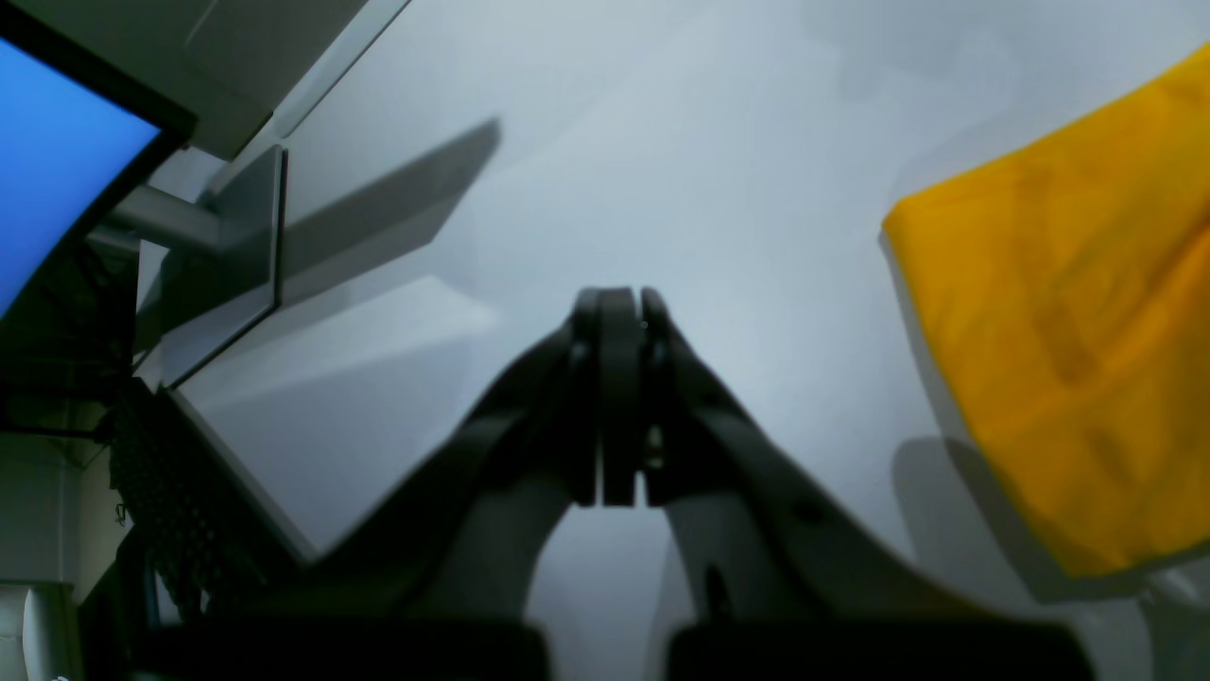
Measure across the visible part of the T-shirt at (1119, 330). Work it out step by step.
Real span ≈ 15.2 cm
Edge pixels: (1047, 136), (1198, 544)
Span in the image = √((1198 - 1047)² + (544 - 136)²) = 435 px
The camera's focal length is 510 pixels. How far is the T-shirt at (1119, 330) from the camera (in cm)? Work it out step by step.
Depth = focal length × real span / span in the image = 510 × 15.2 / 435 = 17.8 cm
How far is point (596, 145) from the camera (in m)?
0.351
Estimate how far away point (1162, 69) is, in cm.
18.9
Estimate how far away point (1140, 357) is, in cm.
17.1
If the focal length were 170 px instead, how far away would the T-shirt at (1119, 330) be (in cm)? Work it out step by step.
Depth = focal length × real span / span in the image = 170 × 15.2 / 435 = 5.9 cm
